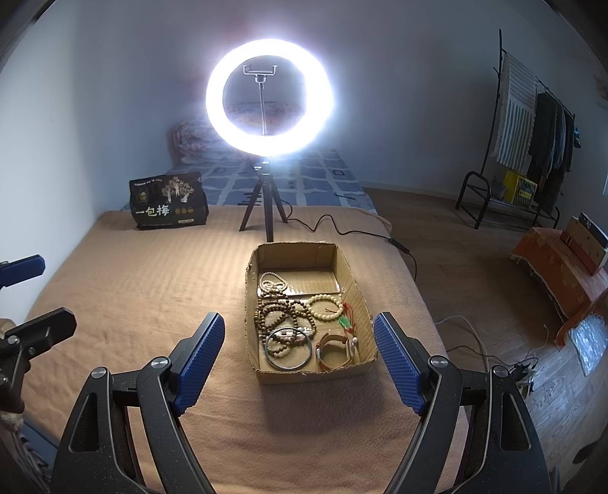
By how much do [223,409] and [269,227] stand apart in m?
0.397

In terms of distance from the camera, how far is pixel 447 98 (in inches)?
50.00

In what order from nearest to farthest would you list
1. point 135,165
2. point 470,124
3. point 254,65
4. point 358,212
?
1. point 254,65
2. point 358,212
3. point 135,165
4. point 470,124

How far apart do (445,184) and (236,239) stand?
76.59 inches

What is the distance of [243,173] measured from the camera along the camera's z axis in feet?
3.333

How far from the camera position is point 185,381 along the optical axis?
6.7 cm

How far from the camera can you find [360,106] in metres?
1.421

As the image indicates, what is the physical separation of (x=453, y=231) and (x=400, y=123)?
89.6cm

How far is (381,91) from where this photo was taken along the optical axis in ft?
4.362

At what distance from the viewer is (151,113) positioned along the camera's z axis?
830 millimetres

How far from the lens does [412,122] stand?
144.8 centimetres

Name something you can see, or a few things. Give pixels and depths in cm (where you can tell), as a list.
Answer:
- open cardboard box [350,292]: 39.2 cm
- small black tripod [268,201]: 52.5 cm
- bed [144,289]: 41.1 cm
- lit ring light [270,97]
- blue patterned sheet [327,182]: 96.1 cm

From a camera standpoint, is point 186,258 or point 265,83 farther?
point 265,83

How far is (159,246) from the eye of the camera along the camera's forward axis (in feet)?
1.746

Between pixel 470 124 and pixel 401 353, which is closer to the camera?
pixel 401 353

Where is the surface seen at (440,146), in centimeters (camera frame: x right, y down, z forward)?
(117.2, -88.0, 153.5)

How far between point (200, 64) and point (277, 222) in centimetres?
128.9

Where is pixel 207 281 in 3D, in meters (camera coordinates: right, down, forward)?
(-0.187, 0.058, 0.448)
